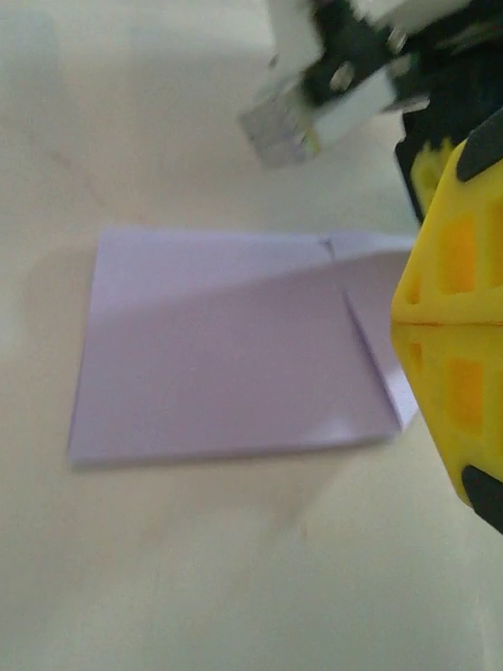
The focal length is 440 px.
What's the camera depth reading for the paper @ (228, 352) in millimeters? 153 mm
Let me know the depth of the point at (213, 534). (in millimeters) 116 mm
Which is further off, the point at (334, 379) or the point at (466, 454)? the point at (334, 379)
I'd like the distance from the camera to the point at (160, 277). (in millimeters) 172 mm
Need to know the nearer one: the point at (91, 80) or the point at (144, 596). the point at (144, 596)
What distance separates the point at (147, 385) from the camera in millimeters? 141 mm
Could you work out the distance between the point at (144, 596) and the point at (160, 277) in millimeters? 108 mm
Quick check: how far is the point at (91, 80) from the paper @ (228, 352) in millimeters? 222 mm
